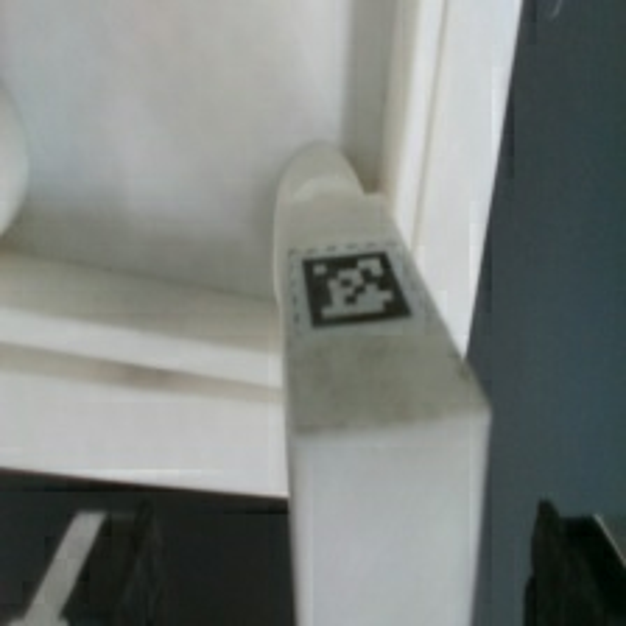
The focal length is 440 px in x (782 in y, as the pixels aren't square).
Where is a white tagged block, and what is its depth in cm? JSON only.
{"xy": [389, 426], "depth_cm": 6.7}
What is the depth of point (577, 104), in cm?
15.8
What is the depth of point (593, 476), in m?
0.195
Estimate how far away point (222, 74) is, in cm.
14.5
